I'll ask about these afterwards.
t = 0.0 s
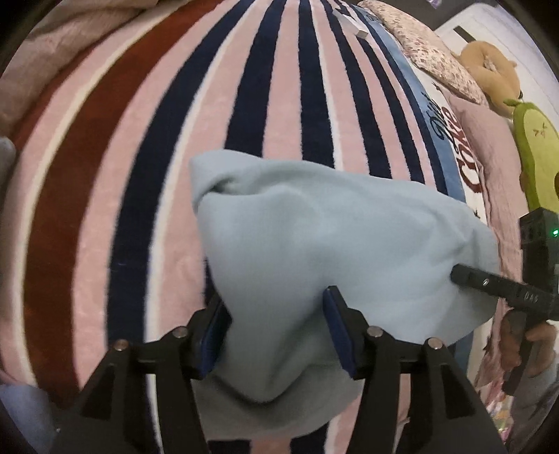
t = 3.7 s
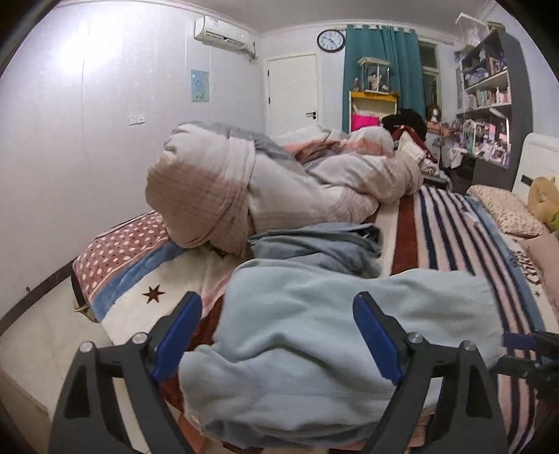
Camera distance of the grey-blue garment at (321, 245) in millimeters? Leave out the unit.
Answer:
372
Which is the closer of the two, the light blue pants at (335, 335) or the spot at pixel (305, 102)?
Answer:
light blue pants at (335, 335)
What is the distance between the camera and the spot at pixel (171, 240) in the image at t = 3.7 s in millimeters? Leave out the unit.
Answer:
565
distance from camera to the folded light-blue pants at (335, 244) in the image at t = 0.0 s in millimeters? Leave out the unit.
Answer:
129
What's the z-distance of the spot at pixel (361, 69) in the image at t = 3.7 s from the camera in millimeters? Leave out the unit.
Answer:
2059
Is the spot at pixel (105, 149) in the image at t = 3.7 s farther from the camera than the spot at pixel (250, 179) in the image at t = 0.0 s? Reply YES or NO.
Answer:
YES.
